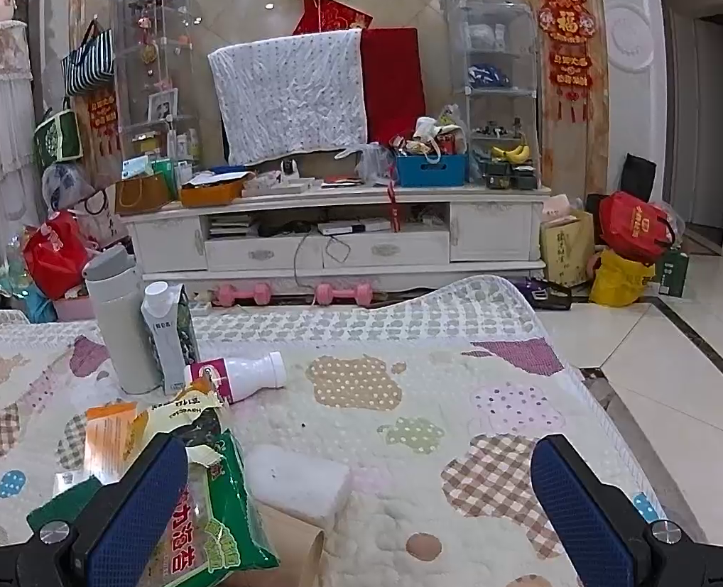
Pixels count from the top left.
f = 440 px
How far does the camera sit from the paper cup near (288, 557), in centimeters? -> ~22.0 centimeters
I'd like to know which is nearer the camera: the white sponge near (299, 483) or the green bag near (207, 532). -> the green bag
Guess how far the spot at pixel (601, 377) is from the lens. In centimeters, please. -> ~125.2 centimeters
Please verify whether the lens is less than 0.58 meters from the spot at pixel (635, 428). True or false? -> false
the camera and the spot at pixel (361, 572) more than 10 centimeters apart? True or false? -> true
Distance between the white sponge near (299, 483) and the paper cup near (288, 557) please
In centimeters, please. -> ~7.5 centimeters
